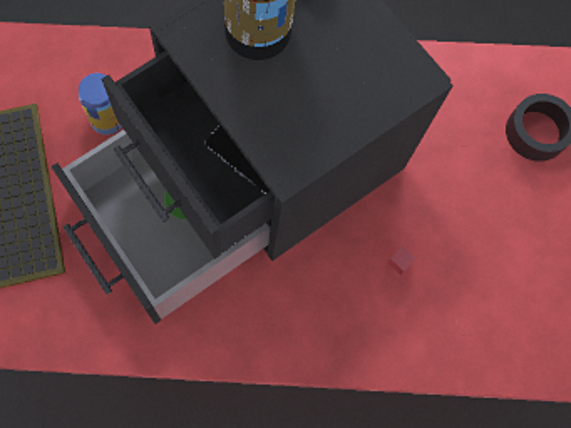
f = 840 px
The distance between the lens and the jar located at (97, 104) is 1.29 m.
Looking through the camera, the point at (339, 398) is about 2.18 m away.
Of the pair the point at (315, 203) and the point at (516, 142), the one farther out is the point at (516, 142).
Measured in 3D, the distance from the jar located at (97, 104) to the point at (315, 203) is 0.38 m.
